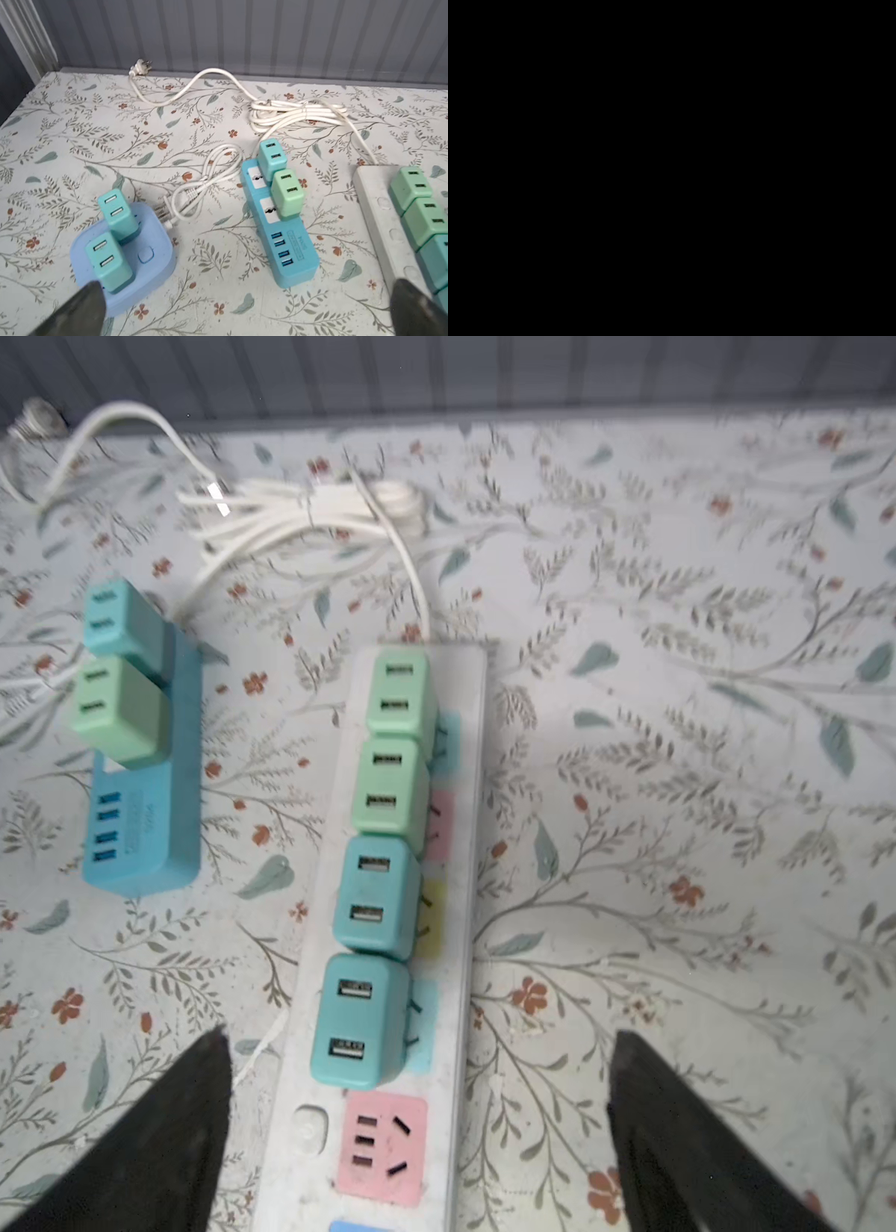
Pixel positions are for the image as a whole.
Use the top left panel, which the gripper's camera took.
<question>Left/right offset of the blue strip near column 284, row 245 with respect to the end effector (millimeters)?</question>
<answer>For the blue strip near column 284, row 245: 46 millimeters right.</answer>
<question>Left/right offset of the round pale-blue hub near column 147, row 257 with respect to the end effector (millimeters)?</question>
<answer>For the round pale-blue hub near column 147, row 257: 107 millimeters left.</answer>
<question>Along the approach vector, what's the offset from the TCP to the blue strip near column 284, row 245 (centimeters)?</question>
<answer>About 18.2 centimeters, forward only.</answer>
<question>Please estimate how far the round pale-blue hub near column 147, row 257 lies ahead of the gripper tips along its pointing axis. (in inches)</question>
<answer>Close to 6.5 inches.</answer>
